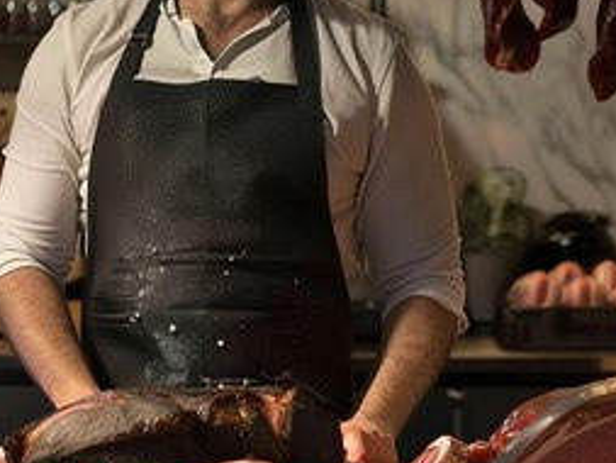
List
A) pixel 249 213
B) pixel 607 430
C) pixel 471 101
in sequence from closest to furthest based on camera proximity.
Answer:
pixel 607 430 → pixel 249 213 → pixel 471 101

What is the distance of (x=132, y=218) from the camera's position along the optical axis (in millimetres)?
3920

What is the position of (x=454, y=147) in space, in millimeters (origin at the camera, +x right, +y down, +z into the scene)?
(417, -240, 6281)

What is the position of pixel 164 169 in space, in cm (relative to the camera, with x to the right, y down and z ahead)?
(-26, -11, 392)

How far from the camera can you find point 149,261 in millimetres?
3908

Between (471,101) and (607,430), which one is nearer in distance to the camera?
(607,430)

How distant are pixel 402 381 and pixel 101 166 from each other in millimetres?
672

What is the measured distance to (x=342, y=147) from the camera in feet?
13.0

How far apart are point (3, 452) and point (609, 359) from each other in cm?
280

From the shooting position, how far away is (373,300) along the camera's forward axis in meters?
5.79

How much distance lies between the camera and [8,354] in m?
5.42

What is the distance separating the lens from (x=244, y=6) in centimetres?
400

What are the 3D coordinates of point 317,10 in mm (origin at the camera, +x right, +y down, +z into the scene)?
(18, -406, 4046)

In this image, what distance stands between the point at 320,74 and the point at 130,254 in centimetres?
47

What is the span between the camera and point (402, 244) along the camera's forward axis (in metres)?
3.96

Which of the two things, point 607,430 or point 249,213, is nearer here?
point 607,430

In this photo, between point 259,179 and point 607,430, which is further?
point 259,179

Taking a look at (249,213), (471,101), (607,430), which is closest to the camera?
(607,430)

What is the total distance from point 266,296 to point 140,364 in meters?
0.26

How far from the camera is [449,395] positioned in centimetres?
544

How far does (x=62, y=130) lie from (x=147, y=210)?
23cm

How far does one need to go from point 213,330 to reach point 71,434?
997 millimetres

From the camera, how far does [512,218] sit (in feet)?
19.9
